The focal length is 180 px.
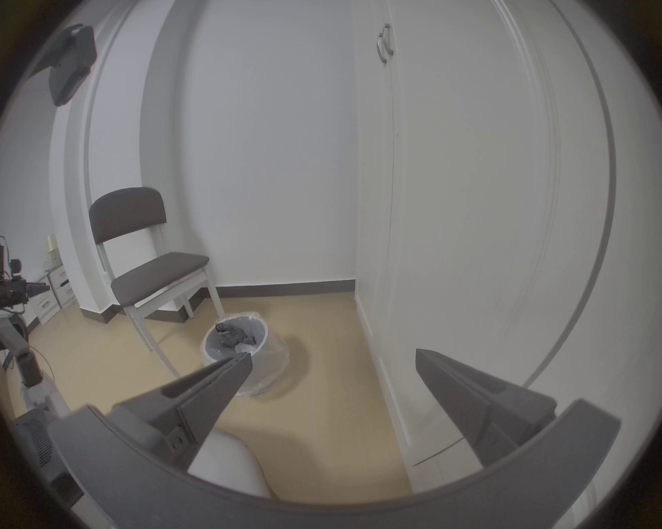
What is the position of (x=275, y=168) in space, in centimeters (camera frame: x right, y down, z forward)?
(-30.0, -51.6, 86.0)

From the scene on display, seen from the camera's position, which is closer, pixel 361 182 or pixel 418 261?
pixel 418 261

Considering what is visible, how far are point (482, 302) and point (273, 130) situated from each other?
3.528 ft

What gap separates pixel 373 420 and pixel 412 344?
0.36 metres

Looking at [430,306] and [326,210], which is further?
[326,210]

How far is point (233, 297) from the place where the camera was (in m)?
1.15

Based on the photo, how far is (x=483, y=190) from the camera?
0.15 m

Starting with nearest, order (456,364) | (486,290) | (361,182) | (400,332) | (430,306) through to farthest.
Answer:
(456,364), (486,290), (430,306), (400,332), (361,182)

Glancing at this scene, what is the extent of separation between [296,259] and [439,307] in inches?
36.08

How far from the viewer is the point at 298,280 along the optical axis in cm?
114.2

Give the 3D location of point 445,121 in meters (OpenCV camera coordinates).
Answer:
(0.161, -0.203, 0.182)

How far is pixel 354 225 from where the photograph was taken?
40.20 inches

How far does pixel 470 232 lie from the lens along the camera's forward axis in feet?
0.61

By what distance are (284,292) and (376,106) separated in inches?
43.10

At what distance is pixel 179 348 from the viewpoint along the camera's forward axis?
2.285ft

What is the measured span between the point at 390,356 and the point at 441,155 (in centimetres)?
50.0

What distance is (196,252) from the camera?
1.00 m

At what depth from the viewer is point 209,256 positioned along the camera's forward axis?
1022 millimetres

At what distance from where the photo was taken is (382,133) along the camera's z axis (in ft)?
1.31

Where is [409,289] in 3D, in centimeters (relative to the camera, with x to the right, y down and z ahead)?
(16.5, 5.3, 36.0)

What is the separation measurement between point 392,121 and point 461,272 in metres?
0.37

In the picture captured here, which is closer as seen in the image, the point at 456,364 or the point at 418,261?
the point at 456,364

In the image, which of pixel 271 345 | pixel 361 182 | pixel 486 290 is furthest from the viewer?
pixel 361 182
